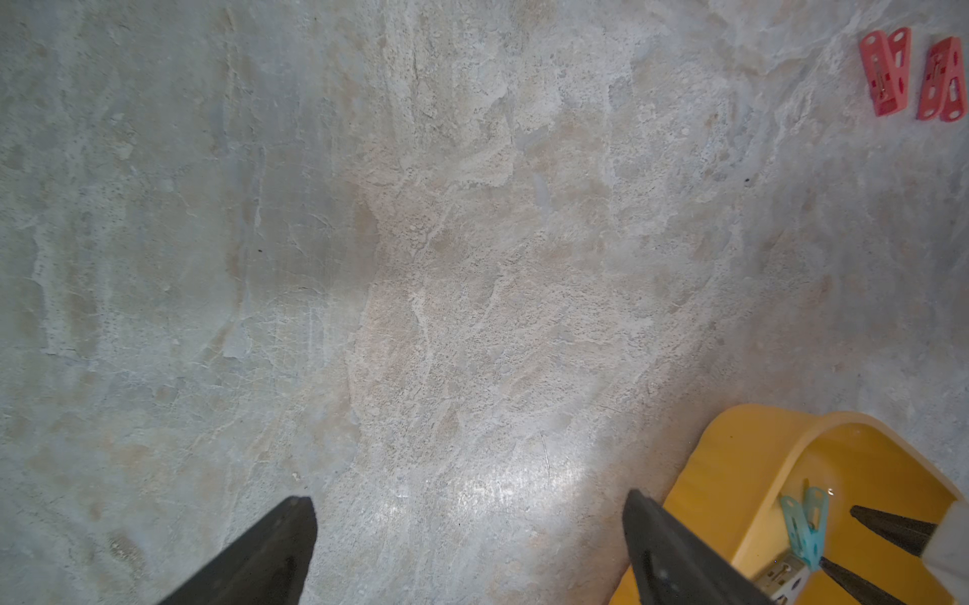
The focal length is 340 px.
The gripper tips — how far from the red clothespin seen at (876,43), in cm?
40.7 cm
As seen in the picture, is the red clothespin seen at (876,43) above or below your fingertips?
above
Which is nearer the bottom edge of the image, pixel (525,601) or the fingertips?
pixel (525,601)
